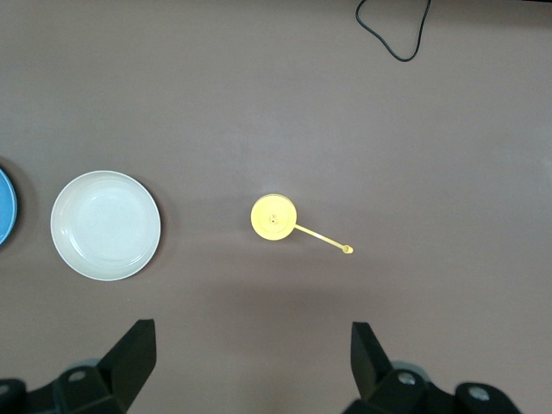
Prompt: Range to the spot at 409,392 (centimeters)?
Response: About 9.7 centimeters

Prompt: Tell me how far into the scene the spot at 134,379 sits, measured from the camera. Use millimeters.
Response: About 128 millimeters

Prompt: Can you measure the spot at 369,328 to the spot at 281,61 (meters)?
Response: About 0.557 meters

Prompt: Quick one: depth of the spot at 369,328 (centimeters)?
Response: About 13.7 centimeters

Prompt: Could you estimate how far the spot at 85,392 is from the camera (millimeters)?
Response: About 96 millimeters

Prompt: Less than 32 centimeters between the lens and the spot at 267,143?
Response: No

